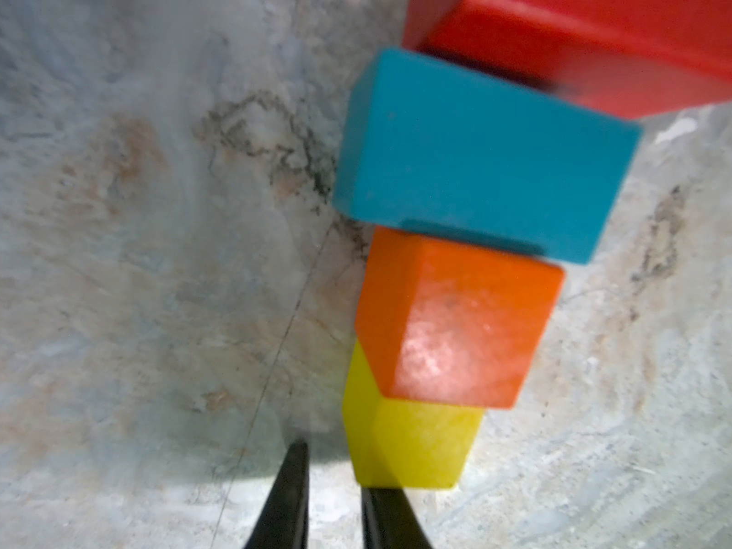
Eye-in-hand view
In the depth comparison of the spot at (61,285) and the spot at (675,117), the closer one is the spot at (61,285).
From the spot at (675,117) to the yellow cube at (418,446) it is 101 millimetres.
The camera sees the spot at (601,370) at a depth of 109 millimetres.
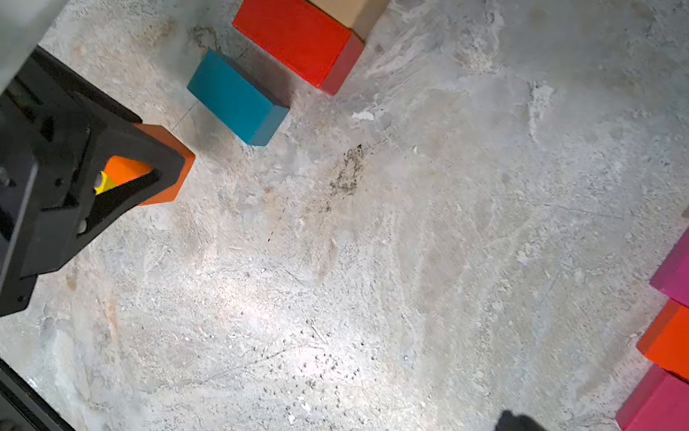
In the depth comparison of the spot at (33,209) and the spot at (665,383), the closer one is the spot at (33,209).
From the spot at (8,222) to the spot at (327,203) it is 156 millimetres.
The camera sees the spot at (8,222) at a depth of 148 millimetres.
